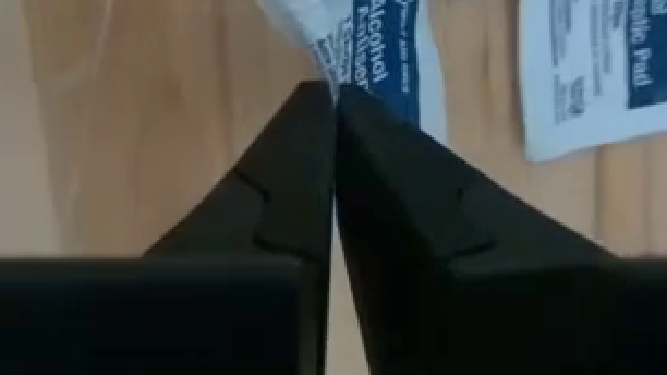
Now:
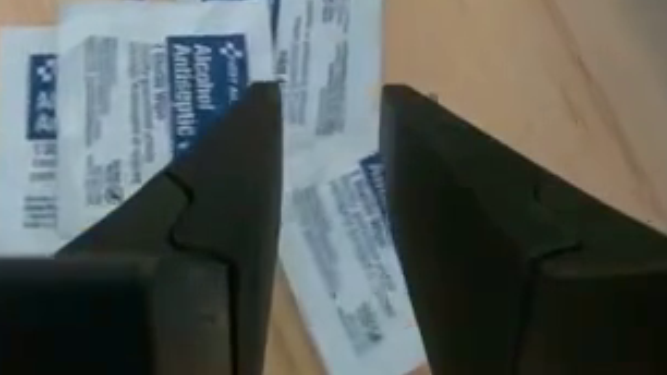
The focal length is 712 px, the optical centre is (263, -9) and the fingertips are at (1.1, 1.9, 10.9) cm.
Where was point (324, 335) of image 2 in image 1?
[532, 93]
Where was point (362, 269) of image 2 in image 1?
[590, 45]
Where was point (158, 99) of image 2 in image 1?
out of view
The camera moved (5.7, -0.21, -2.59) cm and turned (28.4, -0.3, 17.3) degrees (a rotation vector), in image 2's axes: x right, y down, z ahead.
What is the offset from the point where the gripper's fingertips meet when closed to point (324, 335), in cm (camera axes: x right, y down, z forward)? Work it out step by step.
Match in image 1: (532, 93)
Lens distortion: small
Without the rotation = (532, 93) rotated by (-28.4, 0.3, -17.3) degrees = (670, 398)
Shift in x = 670 - 324 = 346 px
Pixels from centre = 670 - 263 = 407 px
Depth = (focal length · move right - pixels from centre · move ahead) / shift = (712 · 5.7 - 407 · (-2.59)) / 346 = (4058.4 - (-1054.13)) / 346 = 5112.53 / 346 = 14.8 cm
Right of the camera = (x - centre x) · depth / focal length = (324 - 263) · 14.8 / 712 = 1.3 cm
Down from the camera = (y - centre y) · depth / focal length = (335 - (-9)) · 14.8 / 712 = 7.2 cm
From the fingertips = (right, down, depth) - fingertips = (1.3, 7.2, 14.8) - (1.1, 1.9, 10.9) = (0.2, 5.3, 3.9) cm
Between the fingers? no
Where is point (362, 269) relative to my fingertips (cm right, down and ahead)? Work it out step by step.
Match in image 1: (590, 45)
Lens distortion: small
Without the rotation = (590, 45) rotated by (-28.4, 0.3, -17.3) degrees = (700, 316)
Shift in x = 700 - 362 = 338 px
Pixels from centre = 700 - 263 = 437 px
Depth = (focal length · move right - pixels from centre · move ahead) / shift = (712 · 5.7 - 437 · (-2.59)) / 338 = (4058.4 - (-1131.83)) / 338 = 5190.23 / 338 = 15.4 cm
Right of the camera = (x - centre x) · depth / focal length = (362 - 263) · 15.4 / 712 = 2.1 cm
Down from the camera = (y - centre y) · depth / focal length = (269 - (-9)) · 15.4 / 712 = 6.0 cm
From the fingertips = (right, down, depth) - fingertips = (2.1, 6.0, 15.4) - (1.1, 1.9, 10.9) = (1.0, 4.1, 4.5) cm
Between the fingers? no
